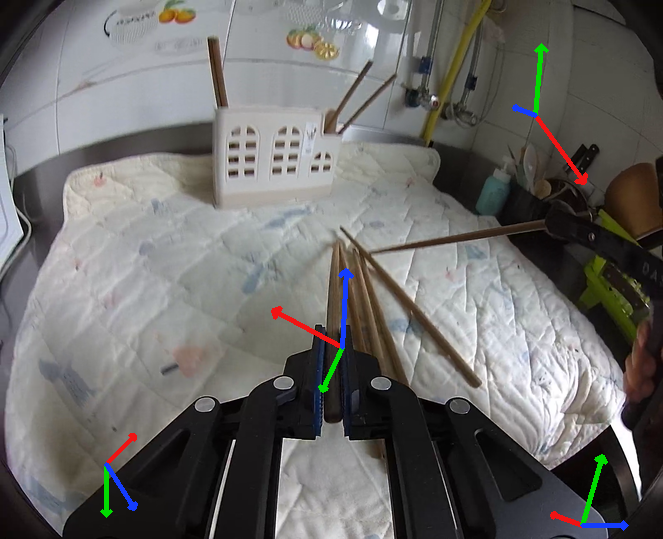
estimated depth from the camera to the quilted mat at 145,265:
9 inches
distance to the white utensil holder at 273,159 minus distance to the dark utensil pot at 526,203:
-4 inches
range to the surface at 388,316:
9 inches
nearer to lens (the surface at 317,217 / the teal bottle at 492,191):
the surface at 317,217
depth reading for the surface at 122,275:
8 inches
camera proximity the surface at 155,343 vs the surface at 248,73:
the surface at 155,343
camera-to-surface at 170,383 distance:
5 inches
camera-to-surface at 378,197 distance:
18 inches
